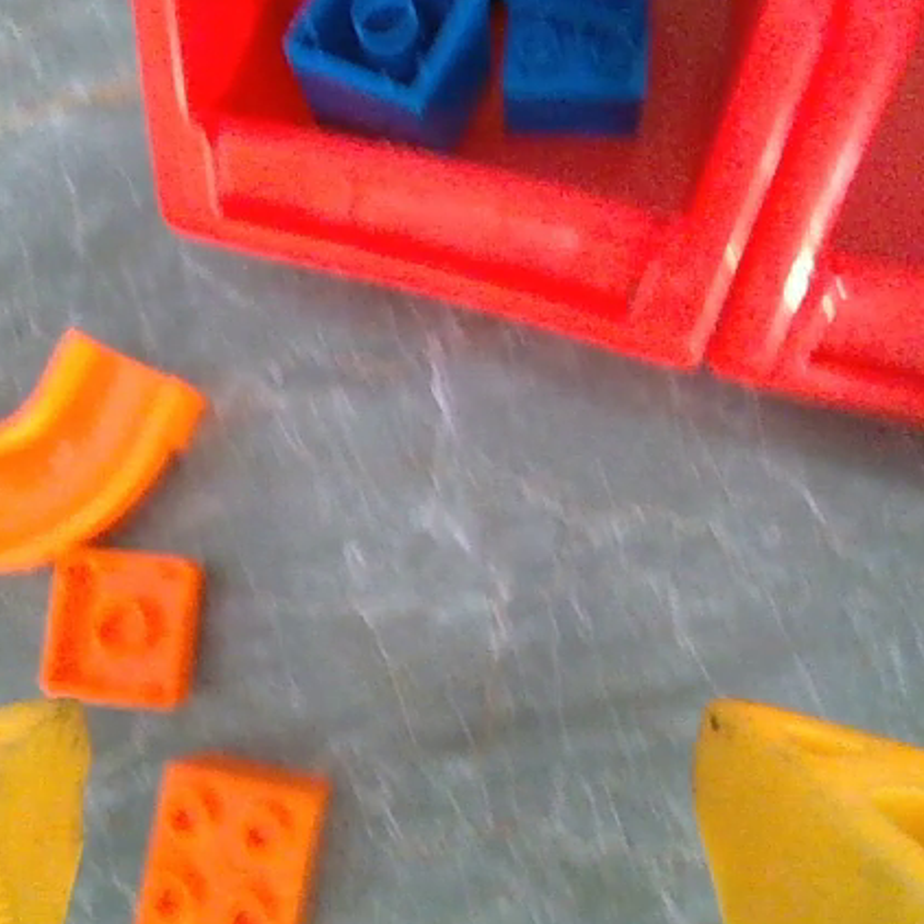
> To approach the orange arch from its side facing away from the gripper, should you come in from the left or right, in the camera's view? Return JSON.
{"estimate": "left"}
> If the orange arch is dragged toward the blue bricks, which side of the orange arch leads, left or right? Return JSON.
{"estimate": "right"}
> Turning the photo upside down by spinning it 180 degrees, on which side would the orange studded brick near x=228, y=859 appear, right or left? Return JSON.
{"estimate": "right"}
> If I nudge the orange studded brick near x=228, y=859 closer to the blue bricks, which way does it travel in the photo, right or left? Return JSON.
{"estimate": "right"}
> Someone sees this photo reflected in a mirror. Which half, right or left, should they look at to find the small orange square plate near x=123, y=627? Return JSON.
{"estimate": "right"}
